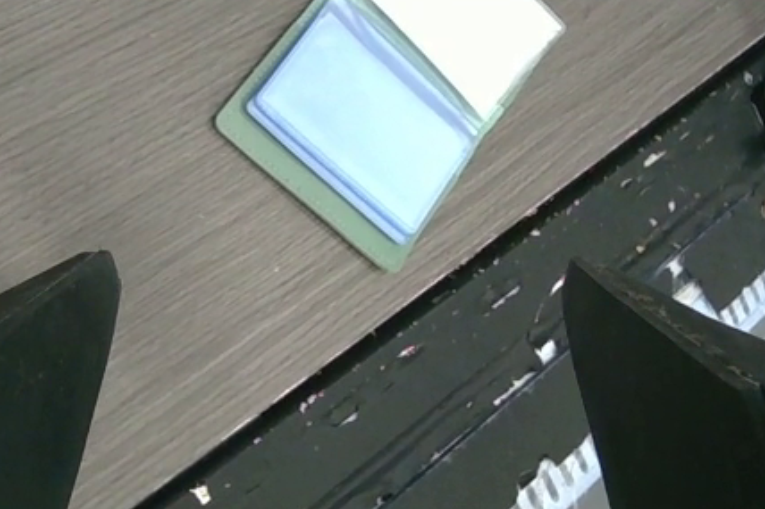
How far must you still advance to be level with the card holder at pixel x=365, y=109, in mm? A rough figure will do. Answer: Around 156 millimetres
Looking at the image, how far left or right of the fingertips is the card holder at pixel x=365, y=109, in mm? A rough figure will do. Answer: 10 millimetres to the right
